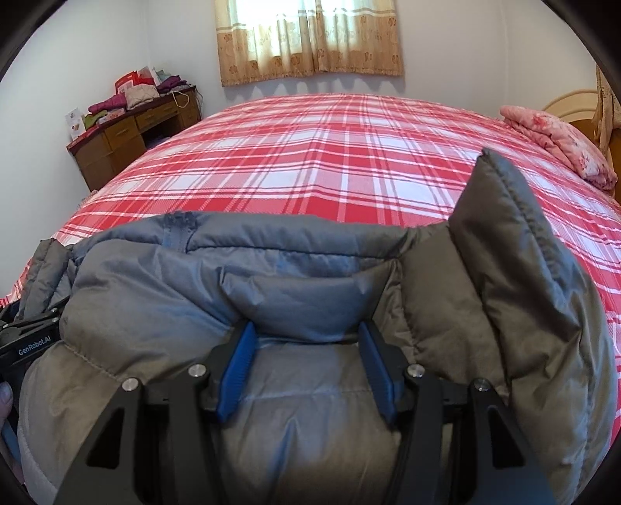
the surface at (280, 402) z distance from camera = 8.4 cm.
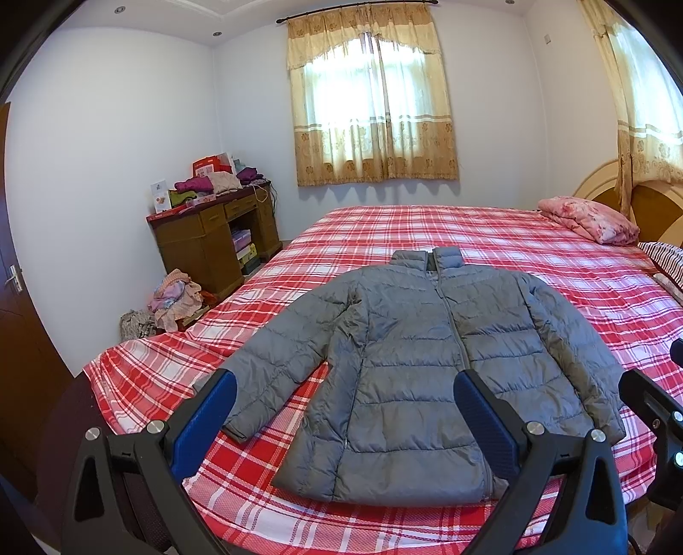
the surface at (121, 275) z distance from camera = 143.9 cm.
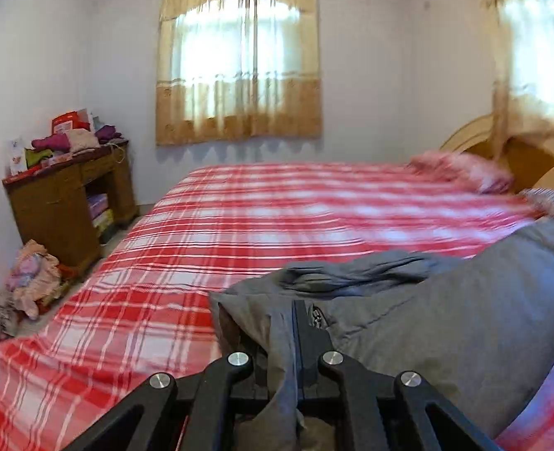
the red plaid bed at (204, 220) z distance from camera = 72.0 cm.
